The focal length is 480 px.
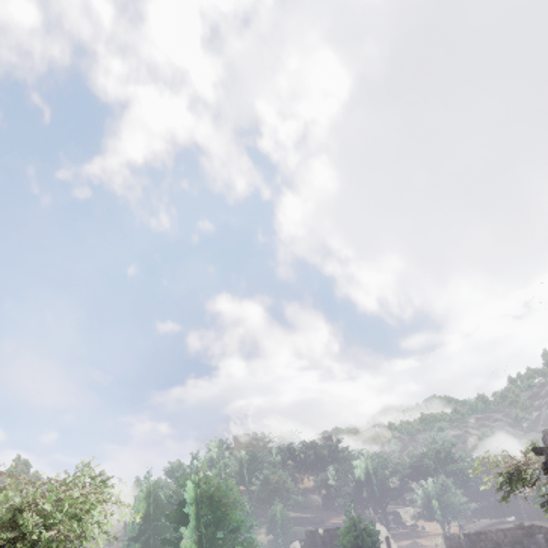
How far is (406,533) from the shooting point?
7422cm

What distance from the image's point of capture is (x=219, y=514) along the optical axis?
2407cm

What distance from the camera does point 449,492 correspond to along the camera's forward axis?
205 feet

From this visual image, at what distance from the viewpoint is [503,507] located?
81040 mm

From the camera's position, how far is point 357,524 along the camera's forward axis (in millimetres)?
29066

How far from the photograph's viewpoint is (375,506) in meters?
74.6

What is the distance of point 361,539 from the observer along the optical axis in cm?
2853

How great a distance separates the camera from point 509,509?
261 ft

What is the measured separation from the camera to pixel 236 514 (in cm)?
2369

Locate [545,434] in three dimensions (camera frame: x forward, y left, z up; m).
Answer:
(10.95, -5.69, -3.61)
